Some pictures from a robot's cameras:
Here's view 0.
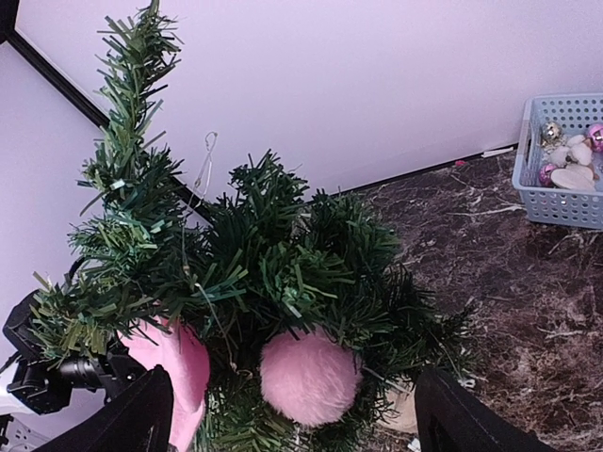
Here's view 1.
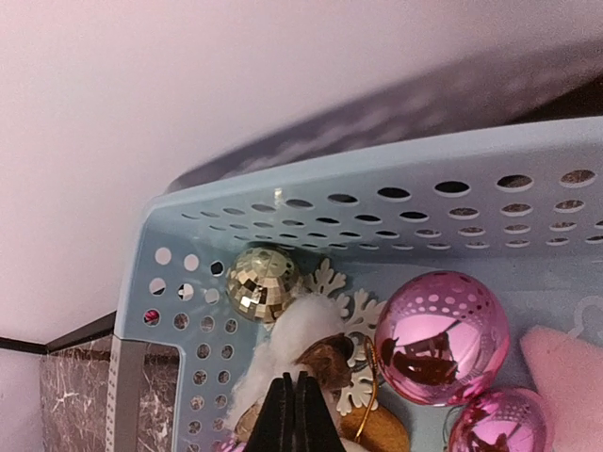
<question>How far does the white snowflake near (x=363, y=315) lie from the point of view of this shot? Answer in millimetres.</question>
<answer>136 mm</answer>
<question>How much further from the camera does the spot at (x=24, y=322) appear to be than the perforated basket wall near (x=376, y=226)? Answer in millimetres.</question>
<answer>326 mm</answer>
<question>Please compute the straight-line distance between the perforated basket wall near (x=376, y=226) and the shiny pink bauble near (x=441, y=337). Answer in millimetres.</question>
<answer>41 mm</answer>
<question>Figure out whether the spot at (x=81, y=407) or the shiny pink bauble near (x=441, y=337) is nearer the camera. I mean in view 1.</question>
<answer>the shiny pink bauble near (x=441, y=337)</answer>
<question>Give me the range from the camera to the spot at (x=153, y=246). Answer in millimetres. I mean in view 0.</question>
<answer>113 mm</answer>
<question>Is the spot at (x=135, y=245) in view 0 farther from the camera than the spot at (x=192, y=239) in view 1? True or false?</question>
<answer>false</answer>
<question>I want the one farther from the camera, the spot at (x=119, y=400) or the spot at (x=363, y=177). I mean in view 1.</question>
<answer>the spot at (x=119, y=400)</answer>
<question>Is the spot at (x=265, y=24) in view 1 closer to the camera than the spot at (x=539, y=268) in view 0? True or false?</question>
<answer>true</answer>
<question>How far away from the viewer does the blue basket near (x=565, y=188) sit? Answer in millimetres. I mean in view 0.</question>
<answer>309 mm</answer>
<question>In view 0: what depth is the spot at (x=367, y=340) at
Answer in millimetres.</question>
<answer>146 mm</answer>
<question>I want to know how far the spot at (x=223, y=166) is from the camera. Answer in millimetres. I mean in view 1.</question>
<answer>146 mm</answer>
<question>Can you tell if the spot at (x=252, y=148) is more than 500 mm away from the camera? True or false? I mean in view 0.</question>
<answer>true</answer>
